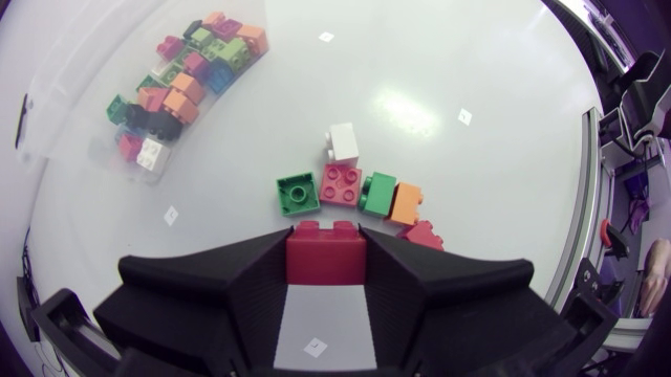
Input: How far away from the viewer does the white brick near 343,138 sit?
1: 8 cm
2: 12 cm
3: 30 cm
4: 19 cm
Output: 4
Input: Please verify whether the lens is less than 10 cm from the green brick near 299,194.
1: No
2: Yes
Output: 1
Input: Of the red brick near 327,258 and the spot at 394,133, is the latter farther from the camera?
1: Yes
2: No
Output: 1
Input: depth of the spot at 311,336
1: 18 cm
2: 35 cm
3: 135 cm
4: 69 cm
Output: 1
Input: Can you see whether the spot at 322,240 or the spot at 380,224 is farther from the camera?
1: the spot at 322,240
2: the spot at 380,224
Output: 2
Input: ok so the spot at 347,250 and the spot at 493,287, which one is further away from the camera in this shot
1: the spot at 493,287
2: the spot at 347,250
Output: 2
